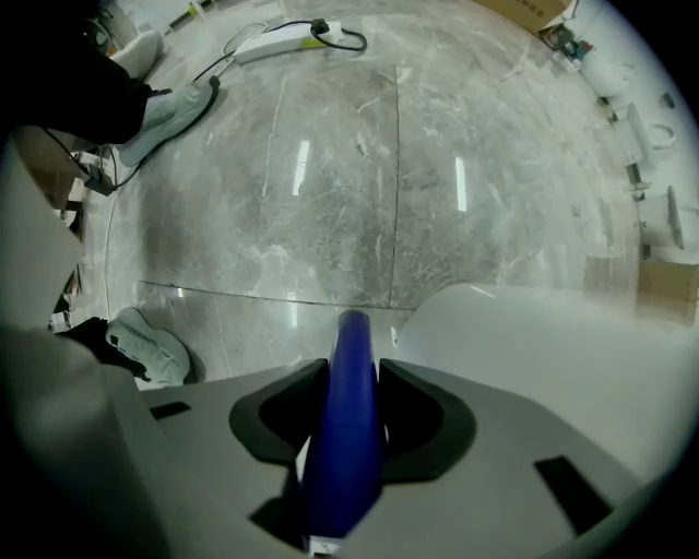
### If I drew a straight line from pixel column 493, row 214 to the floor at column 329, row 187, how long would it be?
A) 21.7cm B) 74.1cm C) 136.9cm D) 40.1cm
A)

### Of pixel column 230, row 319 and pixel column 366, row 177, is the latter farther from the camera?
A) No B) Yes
A)

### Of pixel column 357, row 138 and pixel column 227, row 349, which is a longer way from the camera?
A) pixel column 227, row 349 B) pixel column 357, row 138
A)

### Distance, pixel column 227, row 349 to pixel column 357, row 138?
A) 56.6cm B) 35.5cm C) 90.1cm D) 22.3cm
B)

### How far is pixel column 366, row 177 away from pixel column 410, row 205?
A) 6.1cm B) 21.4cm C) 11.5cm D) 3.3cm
A)

